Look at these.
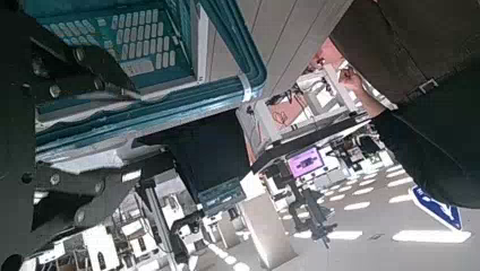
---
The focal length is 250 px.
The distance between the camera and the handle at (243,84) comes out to 0.15 metres.
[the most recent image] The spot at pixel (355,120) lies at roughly 2.29 metres from the camera.
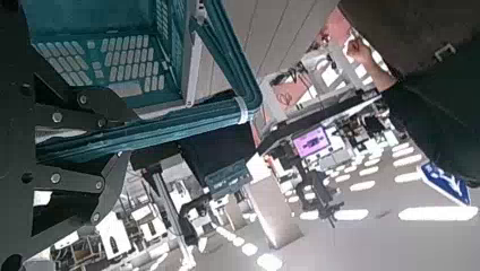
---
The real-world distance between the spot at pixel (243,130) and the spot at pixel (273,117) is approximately 0.61 metres.
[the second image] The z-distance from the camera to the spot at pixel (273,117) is 2.19 metres.
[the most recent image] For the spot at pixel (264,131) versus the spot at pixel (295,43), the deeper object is the spot at pixel (264,131).
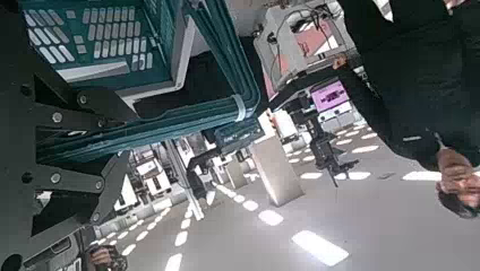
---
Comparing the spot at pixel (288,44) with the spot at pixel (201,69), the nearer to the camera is the spot at pixel (288,44).
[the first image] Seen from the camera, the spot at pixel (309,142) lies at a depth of 2.13 metres.
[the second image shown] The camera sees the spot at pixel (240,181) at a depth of 2.70 metres.
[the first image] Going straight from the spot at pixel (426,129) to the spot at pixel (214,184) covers 2.07 metres.
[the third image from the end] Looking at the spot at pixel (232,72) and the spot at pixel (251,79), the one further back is the spot at pixel (232,72).
